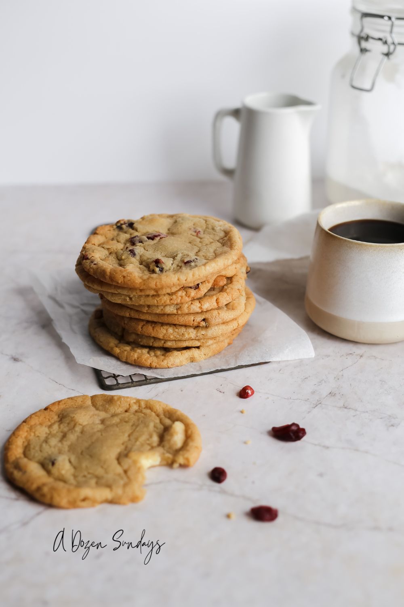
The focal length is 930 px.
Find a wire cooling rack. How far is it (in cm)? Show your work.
Pixel: (148, 379)
Opposite edges: (99, 383), (267, 363)
Span in pixels = √((267 − 99)² + (383 − 363)²) = 169 px
Real span ≈ 9.9 cm
Distance from the camera = focal length × real span ÷ span in pixels = 930 × 9.9 ÷ 169 = 54.5 cm
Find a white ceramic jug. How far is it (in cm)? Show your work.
Pixel: (269, 157)
Opposite edges: (266, 223), (271, 93)
Span in pixels = √((271 − 266)² + (223 − 93)²) = 130 px
Real span ≈ 9.9 cm
Distance from the camera = focal length × real span ÷ span in pixels = 930 × 9.9 ÷ 130 = 70.8 cm
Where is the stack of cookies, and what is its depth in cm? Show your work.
Pixel: (167, 287)
Opposite edges: (84, 284), (251, 292)
Span in pixels = √((251 − 84)² + (292 − 284)²) = 167 px
Real span ≈ 9.9 cm
Distance from the camera = focal length × real span ÷ span in pixels = 930 × 9.9 ÷ 167 = 55.1 cm
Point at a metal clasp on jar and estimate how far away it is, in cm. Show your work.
Pixel: (365, 49)
Opposite edges: (360, 90), (383, 15)
Span in pixels = √((383 − 360)² + (90 − 15)²) = 78 px
Real span ≈ 5.5 cm
Distance from the camera = focal length × real span ÷ span in pixels = 930 × 5.5 ÷ 78 = 65.6 cm
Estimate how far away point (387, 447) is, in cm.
49.5
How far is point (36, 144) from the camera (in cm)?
80.4
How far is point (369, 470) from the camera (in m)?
0.481
